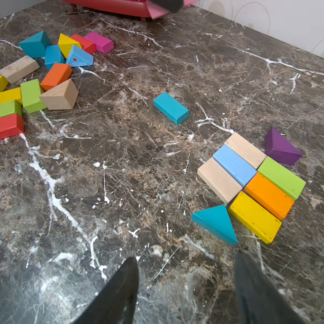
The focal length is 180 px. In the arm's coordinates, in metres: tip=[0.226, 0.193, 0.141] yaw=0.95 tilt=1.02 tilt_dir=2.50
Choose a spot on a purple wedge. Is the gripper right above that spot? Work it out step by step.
Purple wedge: at (280, 148)
Going straight down, the gripper lands at: (183, 274)
Error right in the image ≈ 0.134 m
Error up in the image ≈ 0.146 m
Image right, in the arm's axes = (cos(yaw), sin(yaw)) = (cos(0.95), sin(0.95)) = (0.582, 0.813)
Image up, in the arm's axes = (-sin(yaw), cos(yaw)) = (-0.813, 0.582)
Move = error right × image right + error up × image up = 0.134 × (0.582, 0.813) + 0.146 × (-0.813, 0.582) = (-0.041, 0.194) m
Goal = tip + move = (0.226, 0.193) + (-0.041, 0.194) = (0.185, 0.387) m
Distance to move = √((-0.041)² + 0.194²) = 0.198 m
Lined up (within 0.02 m)? 0.198 ≥ 0.02, so no
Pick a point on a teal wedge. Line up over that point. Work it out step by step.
Teal wedge: at (215, 223)
Going straight down, the gripper lands at: (183, 274)
Error right in the image ≈ 0.034 m
Error up in the image ≈ 0.047 m
Image right, in the arm's axes = (cos(yaw), sin(yaw)) = (cos(0.95), sin(0.95)) = (0.582, 0.813)
Image up, in the arm's axes = (-sin(yaw), cos(yaw)) = (-0.813, 0.582)
Move = error right × image right + error up × image up = 0.034 × (0.582, 0.813) + 0.047 × (-0.813, 0.582) = (-0.018, 0.055) m
Goal = tip + move = (0.226, 0.193) + (-0.018, 0.055) = (0.208, 0.248) m
Distance to move = √((-0.018)² + 0.055²) = 0.058 m
Already lined up (within 0.02 m)? 0.058 ≥ 0.02, so no
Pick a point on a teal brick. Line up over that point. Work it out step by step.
Teal brick: at (171, 108)
Going straight down, the gripper lands at: (183, 274)
Error right in the image ≈ -0.027 m
Error up in the image ≈ 0.225 m
Image right, in the arm's axes = (cos(yaw), sin(yaw)) = (cos(0.95), sin(0.95)) = (0.582, 0.813)
Image up, in the arm's axes = (-sin(yaw), cos(yaw)) = (-0.813, 0.582)
Move = error right × image right + error up × image up = -0.027 × (0.582, 0.813) + 0.225 × (-0.813, 0.582) = (-0.199, 0.109) m
Goal = tip + move = (0.226, 0.193) + (-0.199, 0.109) = (0.027, 0.302) m
Distance to move = √((-0.199)² + 0.109²) = 0.227 m
Already lined up (within 0.02 m)? 0.227 ≥ 0.02, so no
